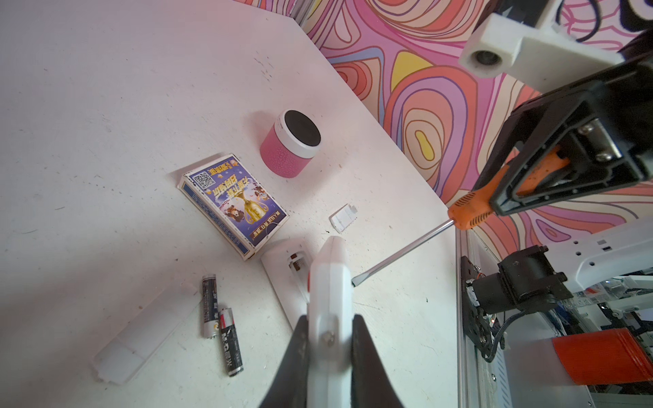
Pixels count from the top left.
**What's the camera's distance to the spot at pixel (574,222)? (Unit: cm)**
59.7 cm

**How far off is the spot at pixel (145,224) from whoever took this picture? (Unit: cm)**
17.7 cm

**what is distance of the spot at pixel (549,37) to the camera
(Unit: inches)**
6.0 in

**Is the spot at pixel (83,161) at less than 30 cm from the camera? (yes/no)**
Yes

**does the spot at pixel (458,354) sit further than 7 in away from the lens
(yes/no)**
Yes

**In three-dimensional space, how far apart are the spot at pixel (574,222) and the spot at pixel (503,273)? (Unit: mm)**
380 mm

